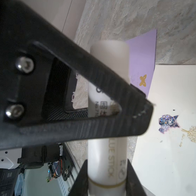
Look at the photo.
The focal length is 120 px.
The displacement from the fingertips to the glue stick @ (107, 154) in the end-effector frame is 0 centimetres right, 3 centimetres up and 2 centimetres back.
